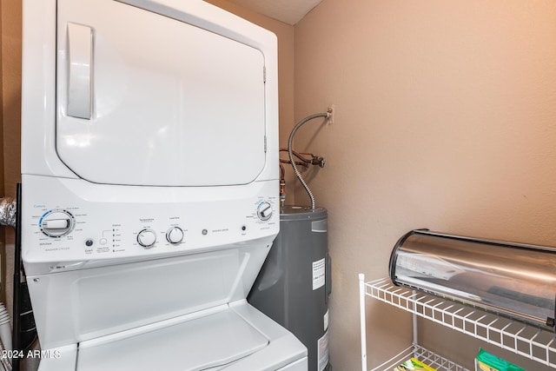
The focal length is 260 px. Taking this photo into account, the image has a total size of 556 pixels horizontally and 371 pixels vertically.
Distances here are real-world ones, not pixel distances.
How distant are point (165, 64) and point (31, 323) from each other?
3.75 feet

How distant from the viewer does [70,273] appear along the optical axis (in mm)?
815

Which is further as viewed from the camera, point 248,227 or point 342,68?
point 342,68

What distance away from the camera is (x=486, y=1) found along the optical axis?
0.94 metres

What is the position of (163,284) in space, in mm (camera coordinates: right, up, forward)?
(-448, -388, 1028)

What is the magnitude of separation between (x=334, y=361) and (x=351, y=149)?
131cm

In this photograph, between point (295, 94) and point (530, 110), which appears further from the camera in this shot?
point (295, 94)

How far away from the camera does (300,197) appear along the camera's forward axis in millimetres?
1948

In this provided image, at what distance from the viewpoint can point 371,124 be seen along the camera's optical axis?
54.1 inches

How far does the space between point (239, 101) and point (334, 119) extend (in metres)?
0.75

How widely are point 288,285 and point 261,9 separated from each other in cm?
180

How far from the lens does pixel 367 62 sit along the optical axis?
139cm

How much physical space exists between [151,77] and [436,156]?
113cm

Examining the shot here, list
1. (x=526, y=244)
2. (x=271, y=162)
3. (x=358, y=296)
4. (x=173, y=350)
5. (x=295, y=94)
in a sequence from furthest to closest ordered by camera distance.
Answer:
(x=295, y=94) → (x=358, y=296) → (x=271, y=162) → (x=173, y=350) → (x=526, y=244)

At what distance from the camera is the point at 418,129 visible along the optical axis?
3.81 feet

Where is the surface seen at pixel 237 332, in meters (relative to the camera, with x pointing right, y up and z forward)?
(-0.16, -0.59, 1.05)

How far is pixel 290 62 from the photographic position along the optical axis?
2020 millimetres

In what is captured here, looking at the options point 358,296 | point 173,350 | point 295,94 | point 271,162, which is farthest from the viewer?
point 295,94

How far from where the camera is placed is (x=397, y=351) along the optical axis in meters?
1.23

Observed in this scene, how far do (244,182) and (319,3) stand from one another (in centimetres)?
144

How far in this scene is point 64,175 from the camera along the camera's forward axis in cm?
73

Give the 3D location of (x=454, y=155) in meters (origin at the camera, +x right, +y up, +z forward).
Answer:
(0.70, 0.12, 1.04)
